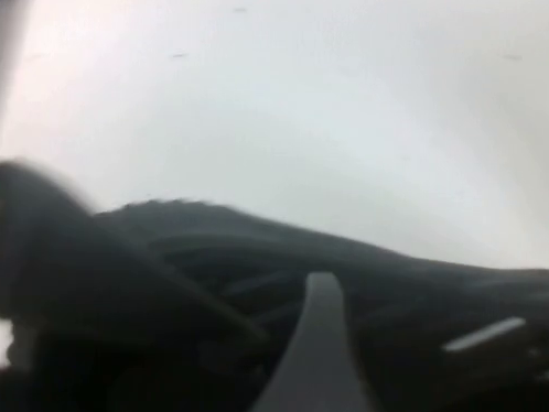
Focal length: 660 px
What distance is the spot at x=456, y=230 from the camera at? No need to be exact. 0.38 meters.
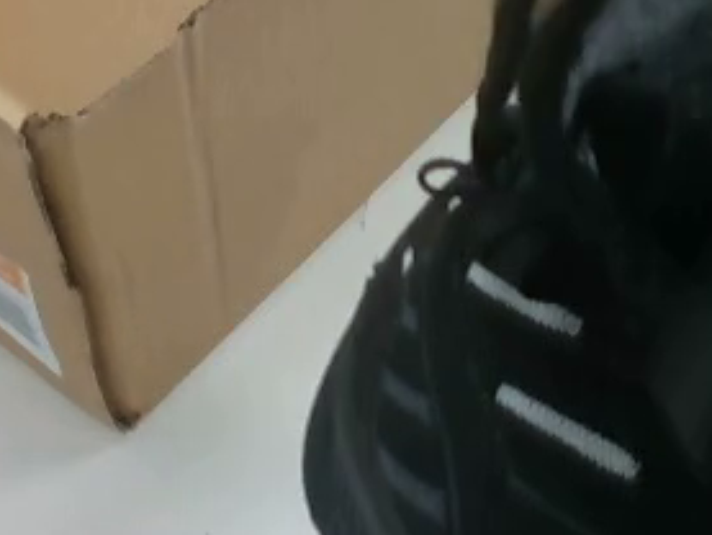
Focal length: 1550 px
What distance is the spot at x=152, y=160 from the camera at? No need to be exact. 0.31 meters.
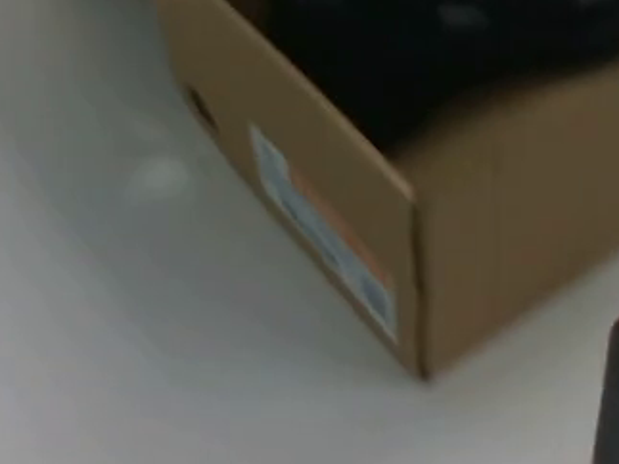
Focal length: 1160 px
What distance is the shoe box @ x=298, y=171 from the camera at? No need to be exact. 0.52 meters.
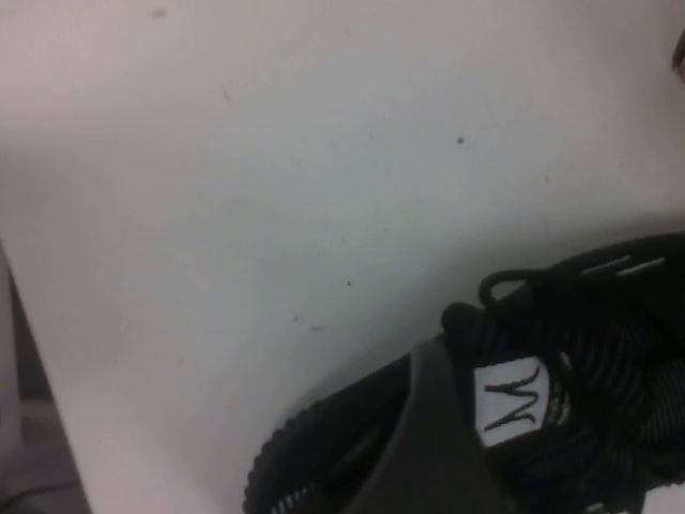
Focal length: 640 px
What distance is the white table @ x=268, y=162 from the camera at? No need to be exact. 0.35 meters.
